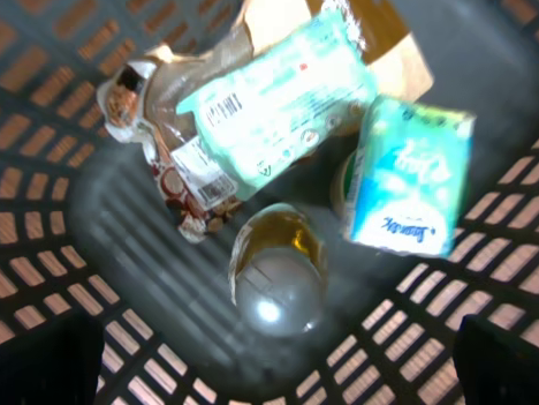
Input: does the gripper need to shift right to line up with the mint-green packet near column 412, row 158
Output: Yes
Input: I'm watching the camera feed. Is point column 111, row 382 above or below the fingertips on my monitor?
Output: Below
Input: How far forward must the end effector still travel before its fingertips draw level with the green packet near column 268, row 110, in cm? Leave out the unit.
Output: 17.2
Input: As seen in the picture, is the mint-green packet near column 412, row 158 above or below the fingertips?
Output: Above
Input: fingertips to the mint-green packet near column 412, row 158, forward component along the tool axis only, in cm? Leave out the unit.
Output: 10.2
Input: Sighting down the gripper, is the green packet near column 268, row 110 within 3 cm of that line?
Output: Yes
